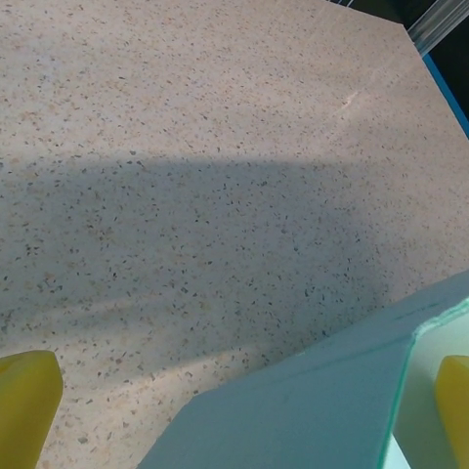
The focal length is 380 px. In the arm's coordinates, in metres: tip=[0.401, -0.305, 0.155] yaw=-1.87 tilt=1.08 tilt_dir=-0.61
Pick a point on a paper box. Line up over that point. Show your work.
Paper box: pixel (325, 409)
Going straight down, the gripper lands at: (119, 413)
Offset right in the image ~ 0.011 m
Offset up in the image ~ -0.009 m
Image right, in the arm's axes = (cos(yaw), sin(yaw)) = (cos(-1.87), sin(-1.87)) = (-0.295, -0.956)
Image up, in the arm's axes = (-sin(yaw), cos(yaw)) = (0.956, -0.295)
Move = offset right * image right + offset up * image up = 0.011 * (-0.295, -0.956) + (-0.009) * (0.956, -0.295) = (-0.012, -0.008) m
Target = tip + move = (0.401, -0.305) + (-0.012, -0.008) = (0.389, -0.313) m
Length of the move = sqrt((-0.012)**2 + (-0.008)**2) = 0.014 m
Lined up before moving (within 0.02 m)? 0.014 < 0.02, so yes
